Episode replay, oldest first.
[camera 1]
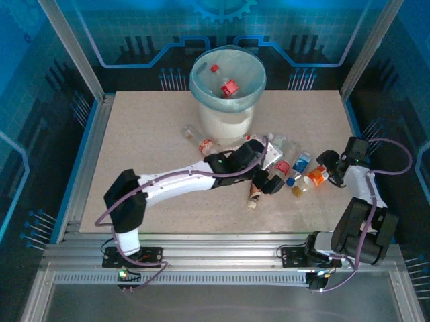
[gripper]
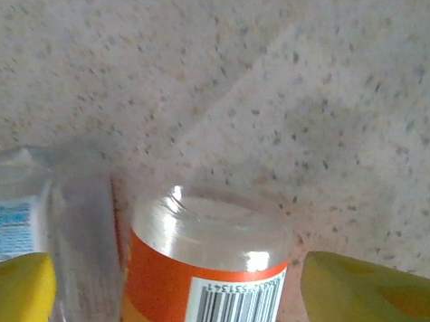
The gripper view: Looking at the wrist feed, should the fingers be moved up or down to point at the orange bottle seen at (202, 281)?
Down, as the camera sees it.
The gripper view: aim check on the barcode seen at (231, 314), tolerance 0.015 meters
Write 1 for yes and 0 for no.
0
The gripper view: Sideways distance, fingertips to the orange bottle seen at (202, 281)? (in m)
That's 0.008 meters right.
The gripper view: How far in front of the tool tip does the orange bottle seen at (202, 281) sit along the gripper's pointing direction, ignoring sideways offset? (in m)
Around 0.006 meters to go.
